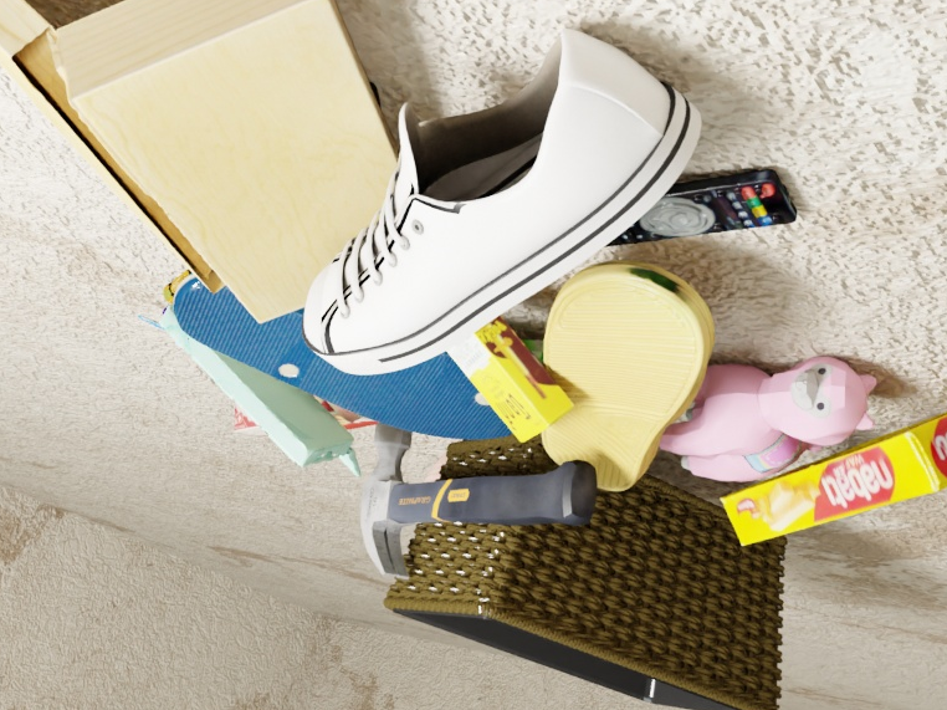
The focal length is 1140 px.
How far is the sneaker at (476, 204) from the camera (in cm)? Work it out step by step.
Opposite edges: (302, 335), (680, 93)
True size across the line of sight ≈ 22.3 cm
Apparent size = √((680 - 302)² + (335 - 93)²) = 449 px
Distance from the camera = focal length × true size / apparent size = 1140 × 22.3 / 449 = 56.6 cm
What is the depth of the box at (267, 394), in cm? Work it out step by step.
Opposite edges: (171, 307), (325, 461)
True size across the line of sight ≈ 18.6 cm
Apparent size = √((325 - 171)² + (461 - 307)²) = 218 px
Distance from the camera = focal length × true size / apparent size = 1140 × 18.6 / 218 = 97.3 cm
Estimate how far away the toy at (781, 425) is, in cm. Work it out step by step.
Opposite edges: (659, 443), (873, 425)
True size across the line of sight ≈ 15.1 cm
Apparent size = √((873 - 659)² + (443 - 425)²) = 215 px
Distance from the camera = focal length × true size / apparent size = 1140 × 15.1 / 215 = 80.1 cm
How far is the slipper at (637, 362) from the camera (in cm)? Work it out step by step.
Opposite edges: (624, 262), (624, 490)
True size across the line of sight ≈ 15.1 cm
Apparent size = 490 - 262 = 228 px
Distance from the camera = focal length × true size / apparent size = 1140 × 15.1 / 228 = 75.5 cm
